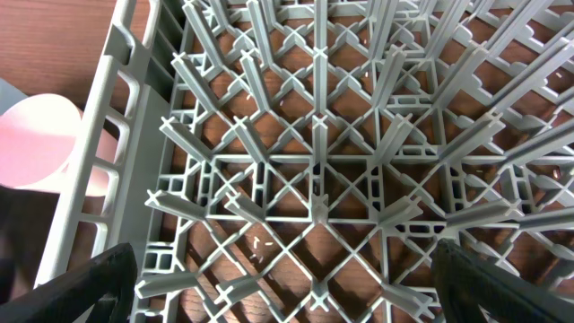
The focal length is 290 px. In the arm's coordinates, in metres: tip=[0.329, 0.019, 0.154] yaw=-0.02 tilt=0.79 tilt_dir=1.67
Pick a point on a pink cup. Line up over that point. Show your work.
Pink cup: pixel (40, 122)
Spot straight below the gripper: (306, 267)
Offset right in the picture ≈ -0.198 m
Offset up in the picture ≈ 0.103 m
Picture right, in the arm's axes = (cos(yaw), sin(yaw)) = (cos(-0.02), sin(-0.02)) = (1.000, -0.020)
Picture up, in the arm's axes = (-sin(yaw), cos(yaw)) = (0.020, 1.000)
Move = offset right × picture right + offset up × picture up = -0.198 × (1.000, -0.020) + 0.103 × (0.020, 1.000) = (-0.196, 0.107) m
Goal = tip + move = (0.329, 0.019) + (-0.196, 0.107) = (0.133, 0.126) m
Length of the move = √((-0.196)² + 0.107²) = 0.223 m
Lined up already (within 0.02 m)? 0.223 ≥ 0.02, so no
